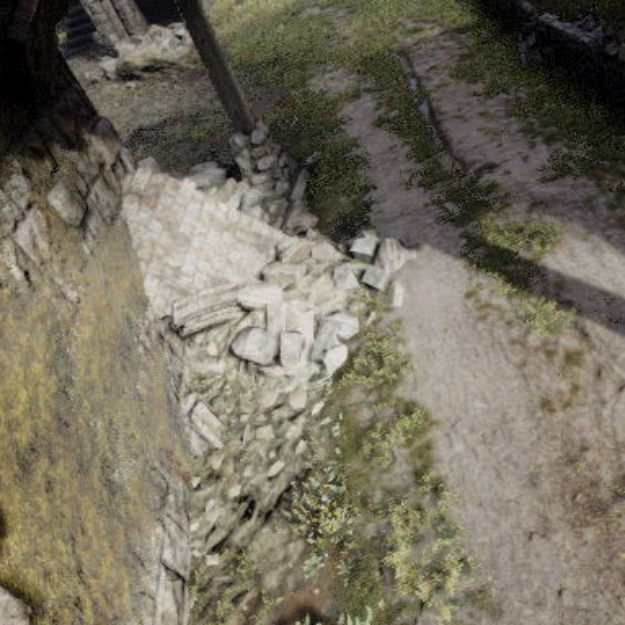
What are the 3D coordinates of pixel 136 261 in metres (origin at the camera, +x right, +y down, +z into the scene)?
(-1.90, -0.61, 6.13)

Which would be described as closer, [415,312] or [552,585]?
[552,585]

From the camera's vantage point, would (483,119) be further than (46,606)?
Yes

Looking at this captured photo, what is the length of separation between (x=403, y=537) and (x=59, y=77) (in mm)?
5695

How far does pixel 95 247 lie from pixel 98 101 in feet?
41.6

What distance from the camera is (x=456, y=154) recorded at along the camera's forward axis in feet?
25.5

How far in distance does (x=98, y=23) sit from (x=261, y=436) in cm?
1732

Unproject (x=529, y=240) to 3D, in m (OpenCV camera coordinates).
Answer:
(2.62, -0.86, 5.93)

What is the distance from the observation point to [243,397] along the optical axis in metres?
6.23

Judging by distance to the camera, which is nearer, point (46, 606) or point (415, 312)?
point (46, 606)

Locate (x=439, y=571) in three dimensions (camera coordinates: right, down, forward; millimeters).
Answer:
(998, 1930, 4197)

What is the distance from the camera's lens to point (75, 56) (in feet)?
72.6

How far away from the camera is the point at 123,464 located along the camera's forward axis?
4676 mm

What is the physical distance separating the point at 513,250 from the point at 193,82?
1166 cm

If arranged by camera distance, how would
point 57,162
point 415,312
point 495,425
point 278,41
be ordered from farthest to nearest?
point 278,41
point 415,312
point 57,162
point 495,425

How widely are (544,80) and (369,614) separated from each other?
861 cm

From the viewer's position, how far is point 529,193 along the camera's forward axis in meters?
6.52

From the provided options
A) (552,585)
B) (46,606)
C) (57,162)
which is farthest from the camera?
(57,162)

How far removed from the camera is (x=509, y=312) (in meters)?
5.38

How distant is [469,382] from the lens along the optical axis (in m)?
4.99

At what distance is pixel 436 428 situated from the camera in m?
4.84

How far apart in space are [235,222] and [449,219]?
286 centimetres

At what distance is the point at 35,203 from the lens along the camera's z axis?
4641mm
